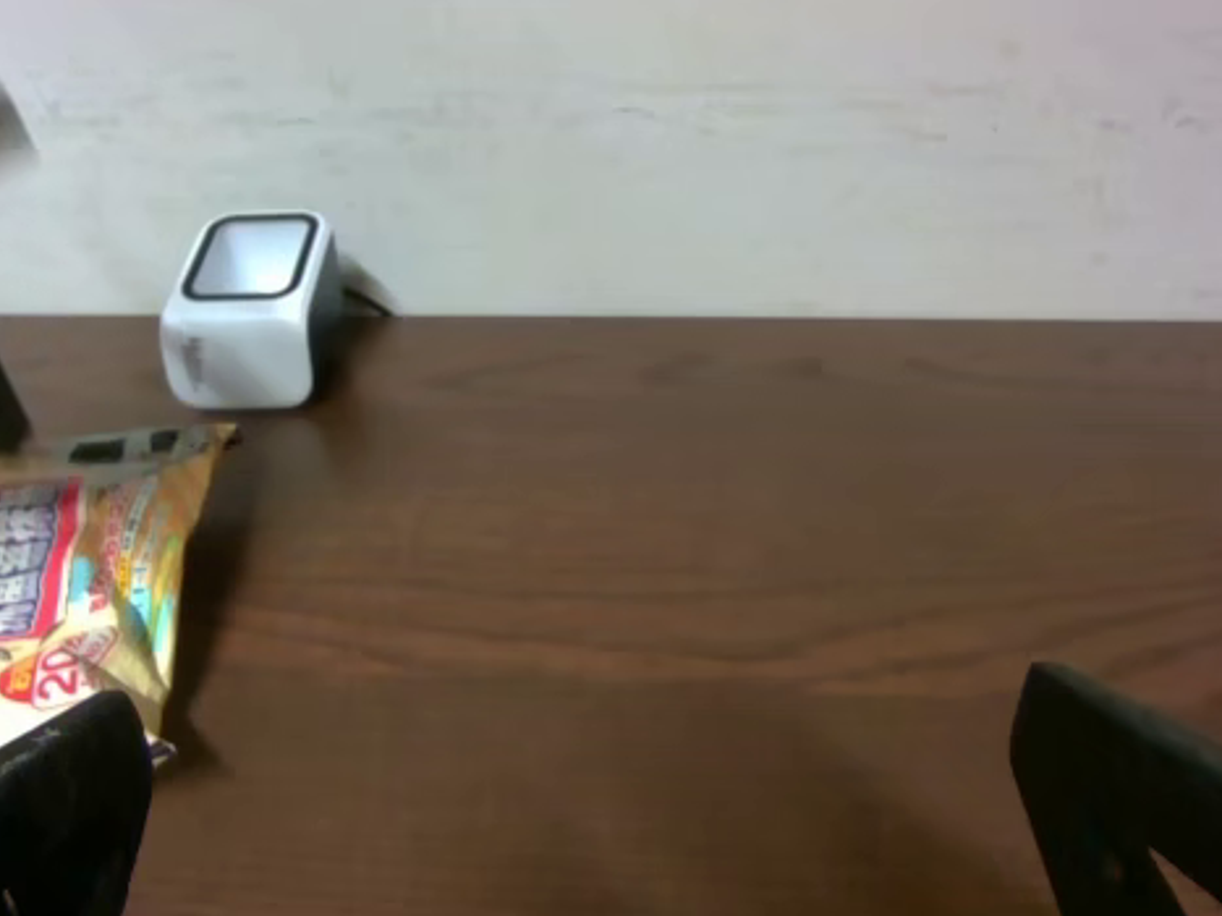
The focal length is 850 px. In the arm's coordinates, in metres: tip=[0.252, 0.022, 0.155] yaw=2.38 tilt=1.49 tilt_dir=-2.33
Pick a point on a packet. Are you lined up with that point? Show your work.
Packet: pixel (24, 598)
Going straight down, the gripper lands: below the image
Gap right in the image ≈ -0.203 m
Gap up in the image ≈ 0.177 m
Image right, in the arm's axes = (cos(yaw), sin(yaw)) = (cos(2.38), sin(2.38)) = (-0.724, 0.690)
Image up, in the arm's axes = (-sin(yaw), cos(yaw)) = (-0.690, -0.724)
Move = gap right × image right + gap up × image up = -0.203 × (-0.724, 0.690) + 0.177 × (-0.690, -0.724) = (0.025, -0.268) m
New position = tip + move = (0.252, 0.022) + (0.025, -0.268) = (0.277, -0.246) m
Length of the move = √(0.025² + (-0.268)²) = 0.269 m
Lined up (within 0.02 m)? 0.269 ≥ 0.02, so no
